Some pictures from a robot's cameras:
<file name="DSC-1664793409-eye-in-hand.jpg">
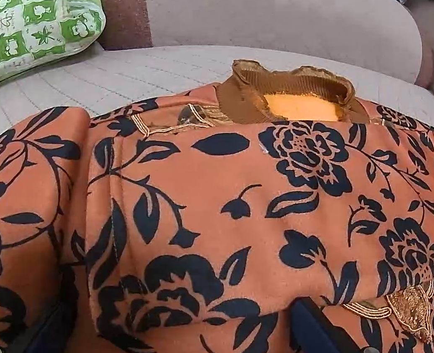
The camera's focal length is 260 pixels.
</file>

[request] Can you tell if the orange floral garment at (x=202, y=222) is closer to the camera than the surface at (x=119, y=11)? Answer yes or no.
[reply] Yes
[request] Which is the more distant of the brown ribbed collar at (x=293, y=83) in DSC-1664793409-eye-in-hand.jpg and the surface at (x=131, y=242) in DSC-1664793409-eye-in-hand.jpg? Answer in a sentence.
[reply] From the camera's viewpoint, the farther of the brown ribbed collar at (x=293, y=83) in DSC-1664793409-eye-in-hand.jpg and the surface at (x=131, y=242) in DSC-1664793409-eye-in-hand.jpg is the brown ribbed collar at (x=293, y=83) in DSC-1664793409-eye-in-hand.jpg.
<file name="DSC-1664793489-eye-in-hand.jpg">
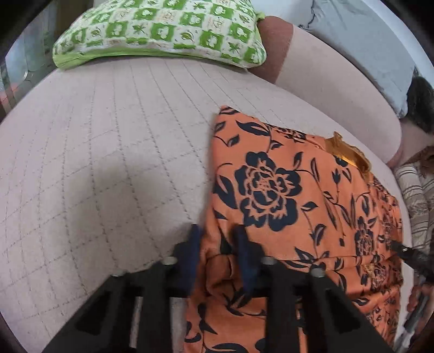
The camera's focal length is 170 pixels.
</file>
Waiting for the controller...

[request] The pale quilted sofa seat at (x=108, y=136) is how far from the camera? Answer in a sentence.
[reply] The camera is separated from the pale quilted sofa seat at (x=108, y=136) by 14.4 cm.
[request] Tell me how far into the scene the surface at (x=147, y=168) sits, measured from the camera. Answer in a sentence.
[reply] The surface at (x=147, y=168) appears at a camera distance of 13.8 cm.
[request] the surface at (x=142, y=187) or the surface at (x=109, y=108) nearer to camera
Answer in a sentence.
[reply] In the comparison between the surface at (x=142, y=187) and the surface at (x=109, y=108), the closer to the camera is the surface at (x=142, y=187).
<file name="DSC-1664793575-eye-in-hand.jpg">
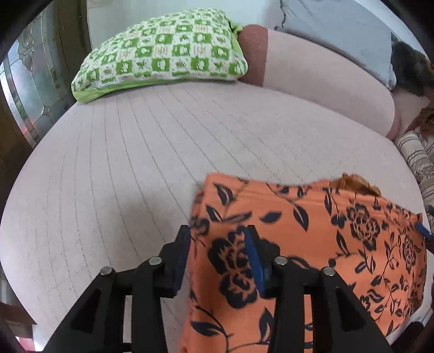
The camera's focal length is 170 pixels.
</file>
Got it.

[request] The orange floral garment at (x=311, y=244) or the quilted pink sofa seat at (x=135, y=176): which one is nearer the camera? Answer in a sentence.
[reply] From the camera's viewpoint, the closer of the orange floral garment at (x=311, y=244) and the quilted pink sofa seat at (x=135, y=176) is the orange floral garment.
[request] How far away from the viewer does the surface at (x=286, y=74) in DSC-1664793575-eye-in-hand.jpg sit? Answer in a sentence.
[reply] Along the camera's viewing axis, the surface at (x=286, y=74) in DSC-1664793575-eye-in-hand.jpg is 40.9 cm out.
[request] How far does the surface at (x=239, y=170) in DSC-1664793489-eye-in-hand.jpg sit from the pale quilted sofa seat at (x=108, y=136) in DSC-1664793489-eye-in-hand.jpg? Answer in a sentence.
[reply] Between the pale quilted sofa seat at (x=108, y=136) in DSC-1664793489-eye-in-hand.jpg and the surface at (x=239, y=170) in DSC-1664793489-eye-in-hand.jpg, the distance is 14.1 cm.
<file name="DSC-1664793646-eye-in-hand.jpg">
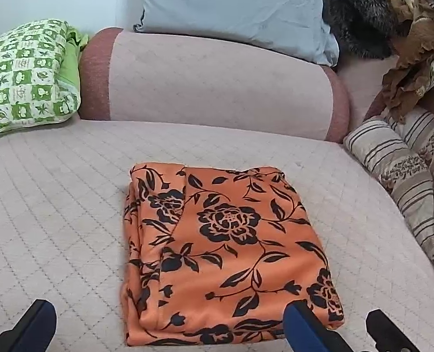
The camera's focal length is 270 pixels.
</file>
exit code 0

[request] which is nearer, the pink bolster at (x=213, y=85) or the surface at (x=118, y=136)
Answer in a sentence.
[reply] Comparing the pink bolster at (x=213, y=85) with the surface at (x=118, y=136), the nearer to the camera is the surface at (x=118, y=136).
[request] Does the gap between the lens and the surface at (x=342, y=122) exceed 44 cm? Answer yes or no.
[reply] Yes
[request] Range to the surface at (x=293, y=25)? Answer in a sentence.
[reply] The range from the camera to the surface at (x=293, y=25) is 73.4 cm.
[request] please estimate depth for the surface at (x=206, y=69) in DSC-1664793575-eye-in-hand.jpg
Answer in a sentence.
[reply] From where the picture was taken, the surface at (x=206, y=69) in DSC-1664793575-eye-in-hand.jpg is about 34.2 cm away.
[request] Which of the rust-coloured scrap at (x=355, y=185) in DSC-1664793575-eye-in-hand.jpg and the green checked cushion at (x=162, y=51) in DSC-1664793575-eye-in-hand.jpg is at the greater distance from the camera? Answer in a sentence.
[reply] Of the two, the rust-coloured scrap at (x=355, y=185) in DSC-1664793575-eye-in-hand.jpg and the green checked cushion at (x=162, y=51) in DSC-1664793575-eye-in-hand.jpg, the farther is the green checked cushion.
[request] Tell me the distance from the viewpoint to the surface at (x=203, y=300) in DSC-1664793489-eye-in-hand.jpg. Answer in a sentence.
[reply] The camera depth at the surface at (x=203, y=300) in DSC-1664793489-eye-in-hand.jpg is 9.7 cm.
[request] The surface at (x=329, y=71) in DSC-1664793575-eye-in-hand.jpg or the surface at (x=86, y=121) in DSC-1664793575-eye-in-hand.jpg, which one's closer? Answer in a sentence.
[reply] Measured from the camera, the closer of the surface at (x=86, y=121) in DSC-1664793575-eye-in-hand.jpg and the surface at (x=329, y=71) in DSC-1664793575-eye-in-hand.jpg is the surface at (x=86, y=121) in DSC-1664793575-eye-in-hand.jpg.
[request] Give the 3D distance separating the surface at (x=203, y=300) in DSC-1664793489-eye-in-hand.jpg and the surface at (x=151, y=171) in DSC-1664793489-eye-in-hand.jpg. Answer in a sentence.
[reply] Going straight from the surface at (x=203, y=300) in DSC-1664793489-eye-in-hand.jpg to the surface at (x=151, y=171) in DSC-1664793489-eye-in-hand.jpg covers 11.2 cm.
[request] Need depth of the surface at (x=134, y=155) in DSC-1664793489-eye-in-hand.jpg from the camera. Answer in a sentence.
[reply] The surface at (x=134, y=155) in DSC-1664793489-eye-in-hand.jpg lies at roughly 14.2 cm from the camera.
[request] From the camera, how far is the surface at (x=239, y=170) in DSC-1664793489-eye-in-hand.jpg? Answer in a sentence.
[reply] Along the camera's viewing axis, the surface at (x=239, y=170) in DSC-1664793489-eye-in-hand.jpg is 15.3 cm out.
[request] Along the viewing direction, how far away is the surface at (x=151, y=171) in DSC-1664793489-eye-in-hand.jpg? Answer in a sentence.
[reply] The depth of the surface at (x=151, y=171) in DSC-1664793489-eye-in-hand.jpg is 13.9 cm.
